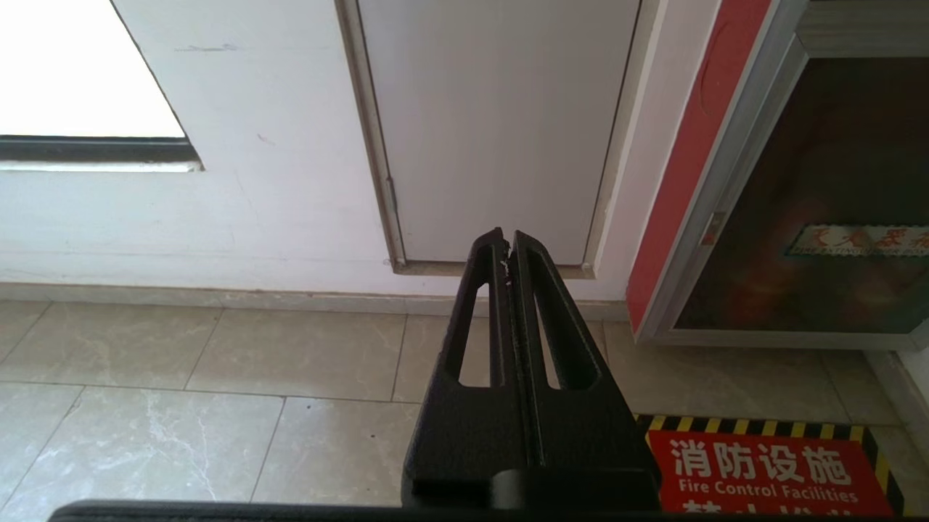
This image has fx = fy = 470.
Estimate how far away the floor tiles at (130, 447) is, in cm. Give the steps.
Actual size ≈ 60.1 cm
Edges: (38, 457), (272, 433)
Apparent size = sqrt((272 - 38)^2 + (457 - 433)^2) = 235 px
Depth = focal length * actual size / apparent size = 470 * 60.1 / 235 = 120.2 cm
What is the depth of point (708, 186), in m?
0.84
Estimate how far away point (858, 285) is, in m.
1.01
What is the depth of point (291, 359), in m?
1.37
